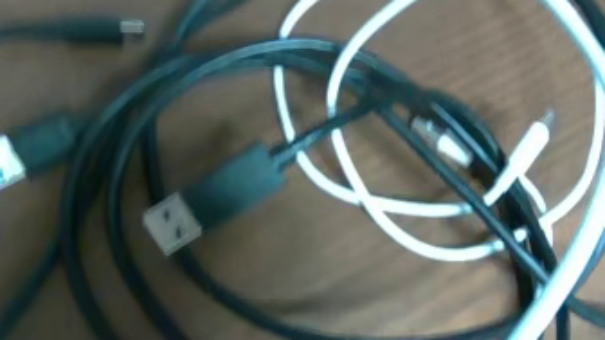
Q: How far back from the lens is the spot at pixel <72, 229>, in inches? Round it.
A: It's 7 inches away.
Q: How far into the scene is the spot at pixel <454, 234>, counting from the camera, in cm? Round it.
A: About 21 centimeters from the camera.
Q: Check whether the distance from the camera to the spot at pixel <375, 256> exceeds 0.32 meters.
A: no
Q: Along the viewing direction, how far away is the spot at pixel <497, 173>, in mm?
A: The depth is 210 millimeters.
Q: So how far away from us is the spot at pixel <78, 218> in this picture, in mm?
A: The camera is 184 millimeters from the spot at pixel <78, 218>.
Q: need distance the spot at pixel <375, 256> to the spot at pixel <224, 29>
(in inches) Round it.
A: Best guess: 4 inches.
